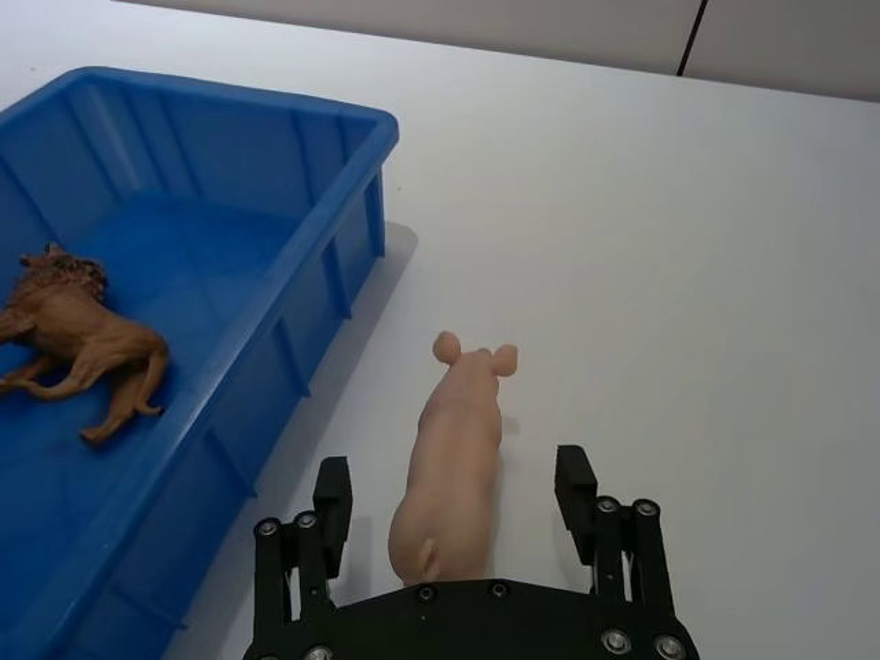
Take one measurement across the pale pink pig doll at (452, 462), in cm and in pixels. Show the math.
True size ≈ 2.8 cm
Edge pixels: (411, 455), (500, 470)
Size in the image = √((500 − 411)² + (470 − 455)²) = 90 px
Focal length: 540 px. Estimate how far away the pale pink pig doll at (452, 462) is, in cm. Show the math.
Distance = focal length × true size / size in the image = 540 × 2.8 / 90 = 16.8 cm
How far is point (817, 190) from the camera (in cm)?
33.4
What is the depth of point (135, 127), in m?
0.29
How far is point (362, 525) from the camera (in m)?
0.20
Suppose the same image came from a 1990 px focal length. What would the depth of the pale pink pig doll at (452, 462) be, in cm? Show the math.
Distance = focal length × true size / size in the image = 1990 × 2.8 / 90 = 61.9 cm
